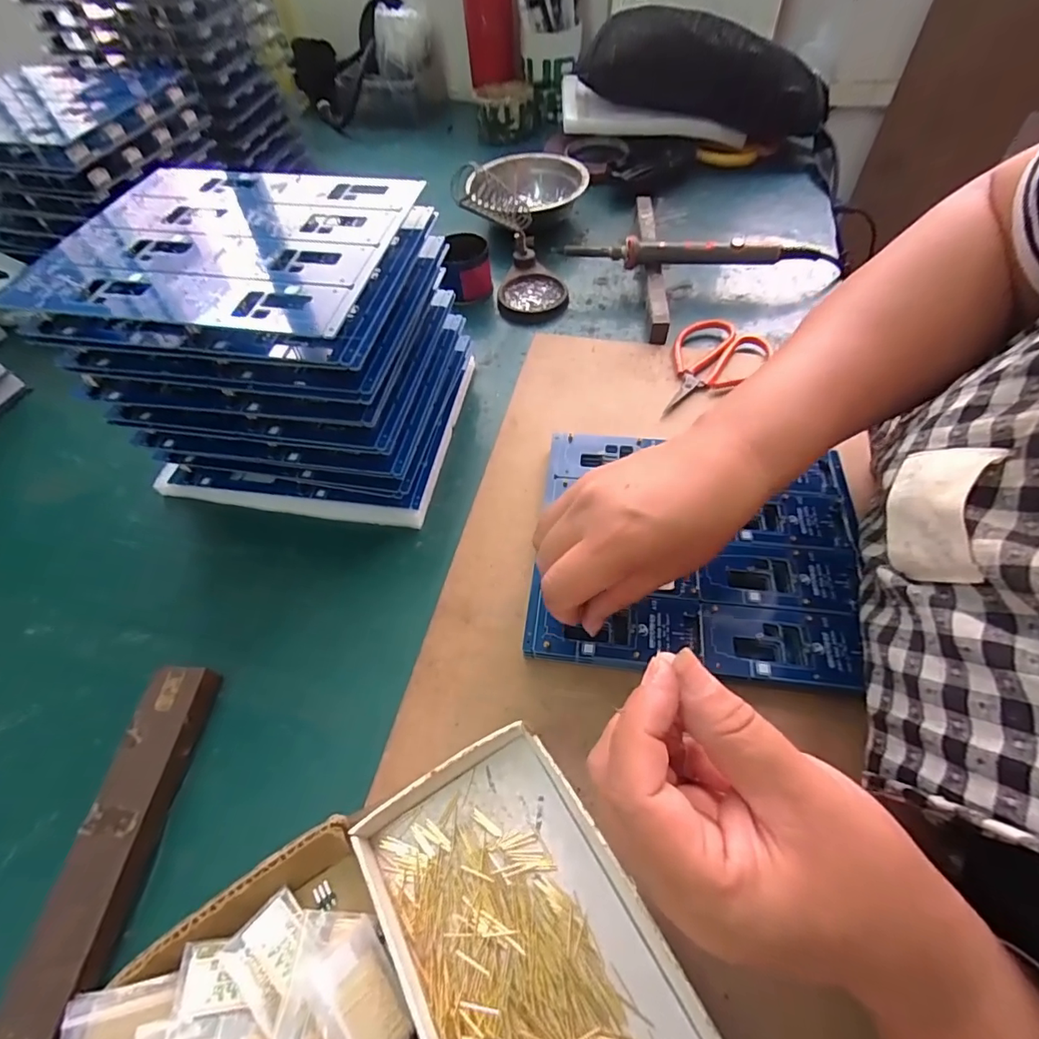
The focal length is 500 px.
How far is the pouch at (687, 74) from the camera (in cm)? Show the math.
Endpoints: (581, 52), (827, 119)
Physical size ≈ 28.5 cm
Size in pixels = sqrt((827 - 581)^2 + (119 - 52)^2) = 255 px
Depth = focal length * physical size / size in pixels = 500 * 28.5 / 255 = 55.9 cm
